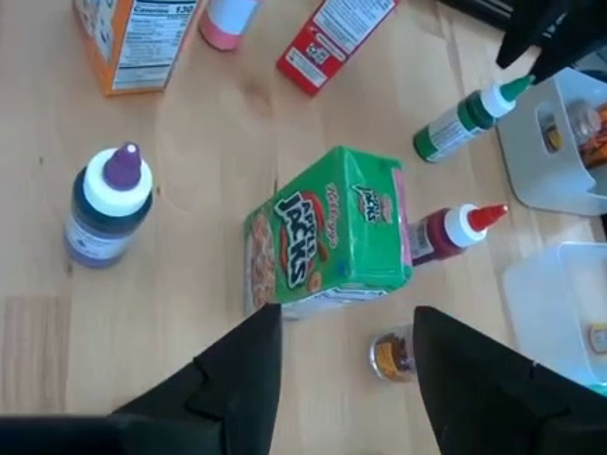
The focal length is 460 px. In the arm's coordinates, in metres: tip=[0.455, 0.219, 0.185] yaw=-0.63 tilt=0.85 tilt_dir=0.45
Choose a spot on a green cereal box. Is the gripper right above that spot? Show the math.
Green cereal box: at (327, 239)
Where the gripper would land: (174, 383)
Error right in the picture ≈ 0.048 m
Error up in the picture ≈ 0.066 m
Picture right, in the arm's axes = (cos(yaw), sin(yaw)) = (cos(-0.63), sin(-0.63)) = (0.808, -0.589)
Picture up, in the arm's axes = (-sin(yaw), cos(yaw)) = (0.589, 0.808)
Move = error right × picture right + error up × picture up = 0.048 × (0.808, -0.589) + 0.066 × (0.589, 0.808) = (0.078, 0.025) m
Target = tip + move = (0.455, 0.219) + (0.078, 0.025) = (0.533, 0.244) m
Length of the move = √(0.078² + 0.025²) = 0.082 m
Lined up (within 0.02 m)? 0.082 ≥ 0.02, so no
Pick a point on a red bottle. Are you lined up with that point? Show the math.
Red bottle: at (454, 228)
Where the gripper would land: (174, 383)
Error right in the picture ≈ 0.158 m
Error up in the picture ≈ 0.101 m
Picture right, in the arm's axes = (cos(yaw), sin(yaw)) = (cos(-0.63), sin(-0.63)) = (0.808, -0.589)
Picture up, in the arm's axes = (-sin(yaw), cos(yaw)) = (0.589, 0.808)
Move = error right × picture right + error up × picture up = 0.158 × (0.808, -0.589) + 0.101 × (0.589, 0.808) = (0.187, -0.011) m
Target = tip + move = (0.455, 0.219) + (0.187, -0.011) = (0.642, 0.208) m
Length of the move = √(0.187² + (-0.011)²) = 0.187 m
Lined up (within 0.02 m)? 0.187 ≥ 0.02, so no
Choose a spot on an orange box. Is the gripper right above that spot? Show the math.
Orange box: at (134, 30)
Where the gripper would land: (174, 383)
Error right in the picture ≈ -0.058 m
Error up in the picture ≈ 0.180 m
Picture right, in the arm's axes = (cos(yaw), sin(yaw)) = (cos(-0.63), sin(-0.63)) = (0.808, -0.589)
Picture up, in the arm's axes = (-sin(yaw), cos(yaw)) = (0.589, 0.808)
Move = error right × picture right + error up × picture up = -0.058 × (0.808, -0.589) + 0.180 × (0.589, 0.808) = (0.059, 0.180) m
Target = tip + move = (0.455, 0.219) + (0.059, 0.180) = (0.514, 0.399) m
Length of the move = √(0.059² + 0.180²) = 0.189 m
Lined up (within 0.02 m)? 0.189 ≥ 0.02, so no
